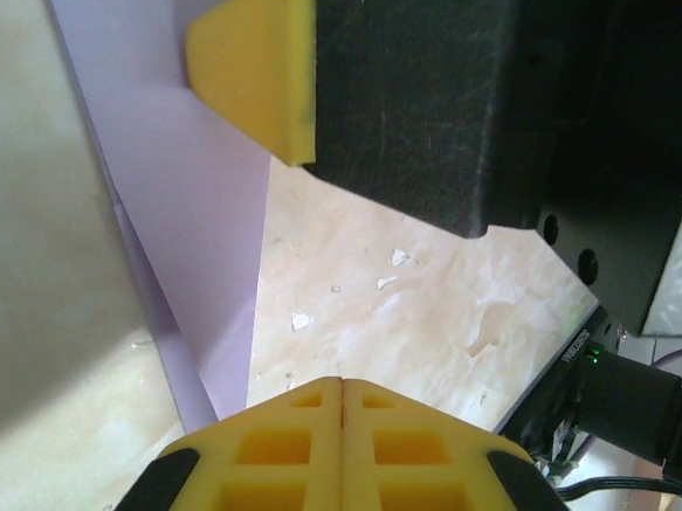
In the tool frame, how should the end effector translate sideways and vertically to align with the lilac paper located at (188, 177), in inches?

Shift 1.4 inches left and 1.5 inches up.

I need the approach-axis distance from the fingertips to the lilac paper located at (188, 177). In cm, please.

Looks like 3.2 centimetres.

